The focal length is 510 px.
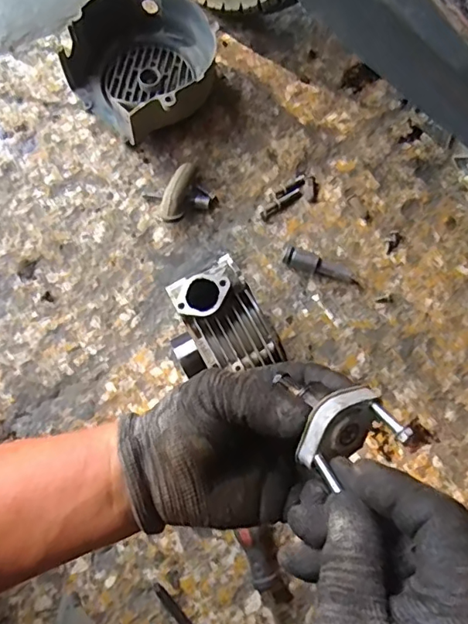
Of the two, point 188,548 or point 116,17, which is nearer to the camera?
point 188,548

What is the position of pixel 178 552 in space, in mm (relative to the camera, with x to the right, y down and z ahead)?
(-55, 231, 516)

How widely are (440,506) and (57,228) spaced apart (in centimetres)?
50.4

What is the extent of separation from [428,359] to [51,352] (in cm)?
40.8

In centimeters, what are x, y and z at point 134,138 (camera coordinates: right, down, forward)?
(-12.1, -21.1, 59.9)

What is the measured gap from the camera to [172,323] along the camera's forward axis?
57.2 centimetres

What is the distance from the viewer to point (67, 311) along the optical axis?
567 mm

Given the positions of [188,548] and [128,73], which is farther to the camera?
[128,73]

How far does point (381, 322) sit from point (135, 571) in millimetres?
357

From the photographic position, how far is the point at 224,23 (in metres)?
0.657

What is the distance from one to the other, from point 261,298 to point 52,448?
1.081 feet

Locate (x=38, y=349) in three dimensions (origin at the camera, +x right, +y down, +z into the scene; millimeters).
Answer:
(-214, 41, 555)

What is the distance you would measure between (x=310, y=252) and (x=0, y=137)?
40.5 centimetres

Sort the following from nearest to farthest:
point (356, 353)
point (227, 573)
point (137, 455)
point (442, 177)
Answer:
1. point (137, 455)
2. point (227, 573)
3. point (356, 353)
4. point (442, 177)

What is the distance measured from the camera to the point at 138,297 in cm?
57.6

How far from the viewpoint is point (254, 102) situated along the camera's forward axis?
0.642 m

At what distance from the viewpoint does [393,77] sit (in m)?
0.284

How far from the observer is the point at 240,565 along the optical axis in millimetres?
520

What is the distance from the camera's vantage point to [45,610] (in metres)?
0.496

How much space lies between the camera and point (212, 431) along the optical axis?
0.282 meters

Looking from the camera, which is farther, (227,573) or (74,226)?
(74,226)

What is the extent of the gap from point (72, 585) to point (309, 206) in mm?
469

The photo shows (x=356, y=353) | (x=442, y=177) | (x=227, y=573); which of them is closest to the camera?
(x=227, y=573)
